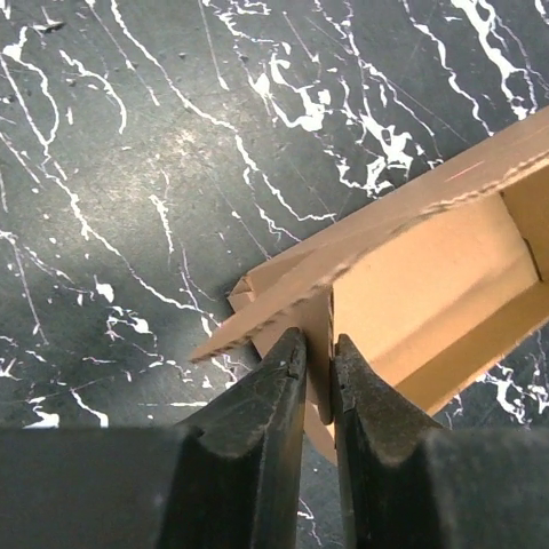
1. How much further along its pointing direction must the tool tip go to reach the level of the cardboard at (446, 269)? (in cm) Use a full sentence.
Depth-wise, along the approach, the cardboard at (446, 269) lies in front of the fingers by 10.6 centimeters.
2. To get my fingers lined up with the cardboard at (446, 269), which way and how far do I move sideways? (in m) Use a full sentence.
Compared with the fingertips, the cardboard at (446, 269) sits off to the side by 0.073 meters right.
